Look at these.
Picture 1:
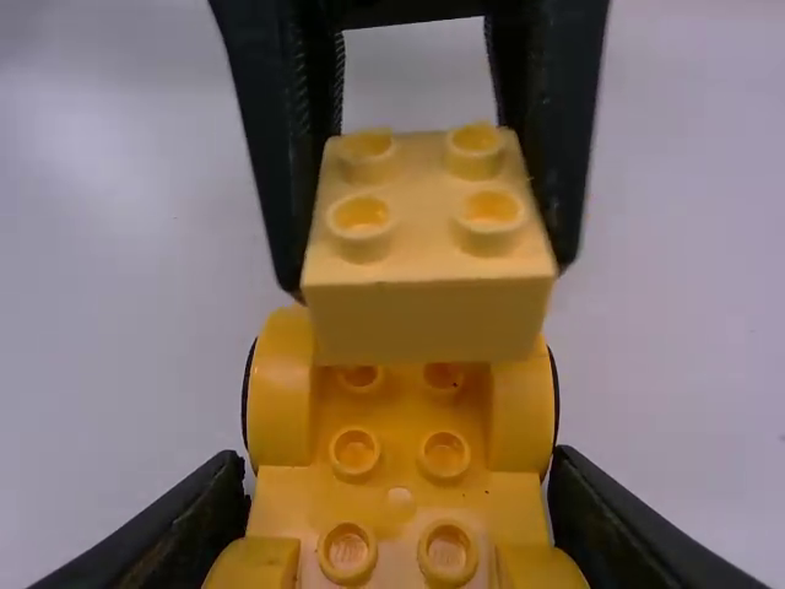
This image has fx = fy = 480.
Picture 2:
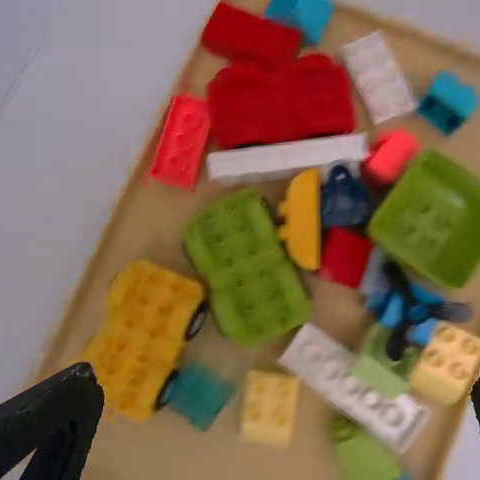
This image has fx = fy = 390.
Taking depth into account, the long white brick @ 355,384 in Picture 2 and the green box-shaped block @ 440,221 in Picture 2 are 12 centimetres apart.
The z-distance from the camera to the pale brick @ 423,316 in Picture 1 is 7 centimetres.
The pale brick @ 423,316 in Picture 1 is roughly 3 centimetres across.
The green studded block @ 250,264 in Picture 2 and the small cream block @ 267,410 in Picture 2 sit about 9 centimetres from each other.
